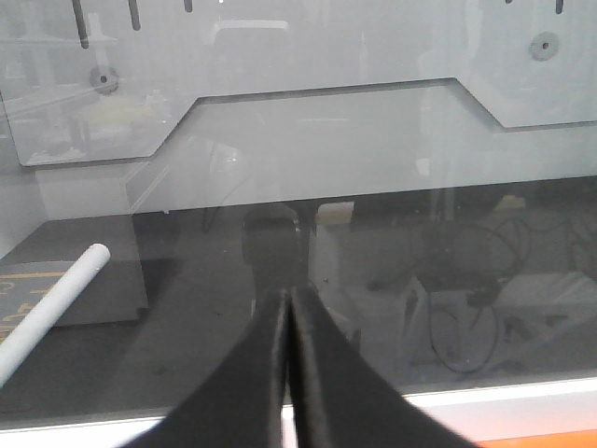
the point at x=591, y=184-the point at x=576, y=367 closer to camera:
The point at x=576, y=367.
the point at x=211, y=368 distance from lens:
50.8cm.
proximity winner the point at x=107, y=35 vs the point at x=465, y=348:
The point at x=465, y=348.
